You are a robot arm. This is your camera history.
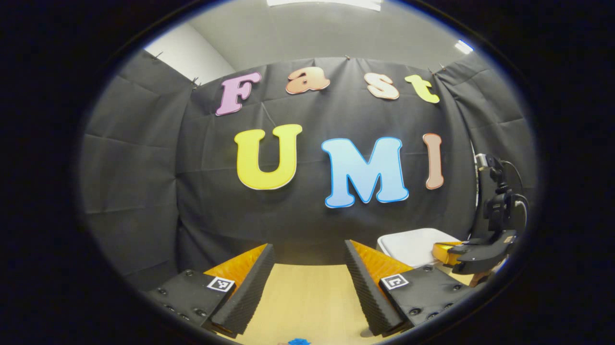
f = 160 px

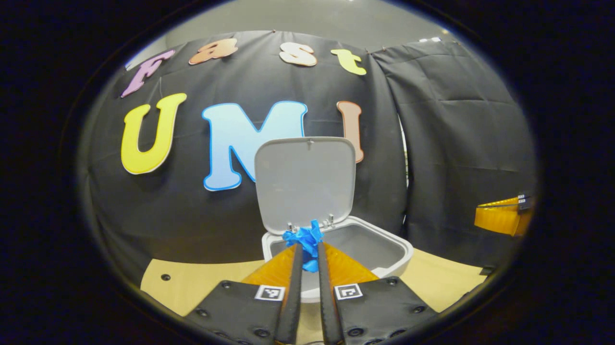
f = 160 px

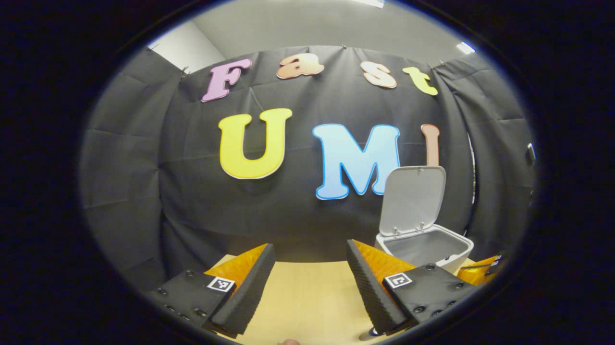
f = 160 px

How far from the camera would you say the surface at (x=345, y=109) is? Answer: 57.9cm.
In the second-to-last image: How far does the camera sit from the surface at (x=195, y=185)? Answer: 41.1cm.
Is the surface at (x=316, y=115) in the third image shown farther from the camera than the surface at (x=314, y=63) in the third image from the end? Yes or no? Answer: No.
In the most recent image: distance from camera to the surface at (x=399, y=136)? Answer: 58.6cm.
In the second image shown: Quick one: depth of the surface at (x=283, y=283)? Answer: 7.1cm.
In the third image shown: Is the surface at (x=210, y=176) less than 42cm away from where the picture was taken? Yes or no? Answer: No.
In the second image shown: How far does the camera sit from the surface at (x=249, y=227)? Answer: 50.6cm.
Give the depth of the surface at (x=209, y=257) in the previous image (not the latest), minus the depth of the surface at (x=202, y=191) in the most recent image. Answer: -15.6cm.
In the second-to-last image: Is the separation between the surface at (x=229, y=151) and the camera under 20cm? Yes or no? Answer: No.
